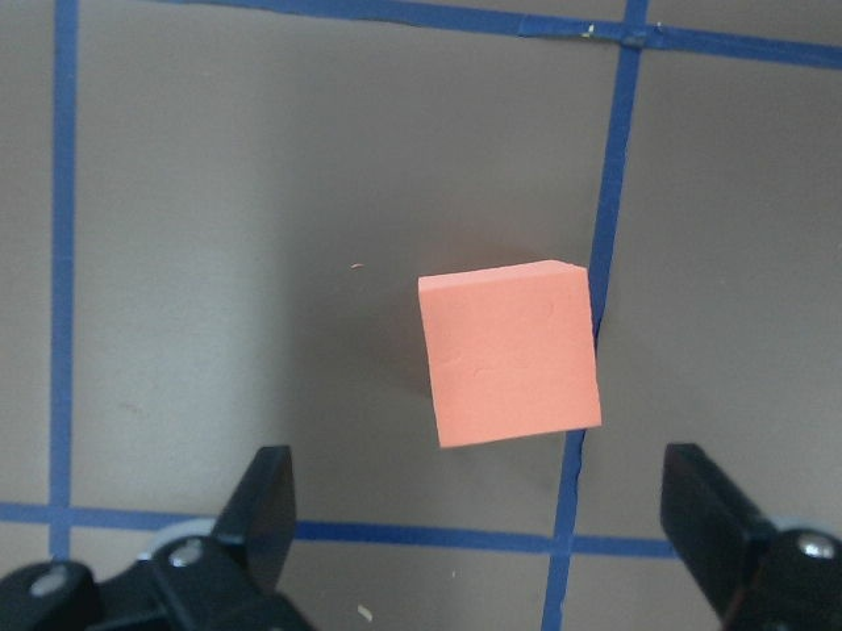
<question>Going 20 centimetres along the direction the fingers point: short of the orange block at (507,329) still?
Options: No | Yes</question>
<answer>No</answer>
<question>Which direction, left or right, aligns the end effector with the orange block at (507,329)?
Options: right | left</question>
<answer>right</answer>
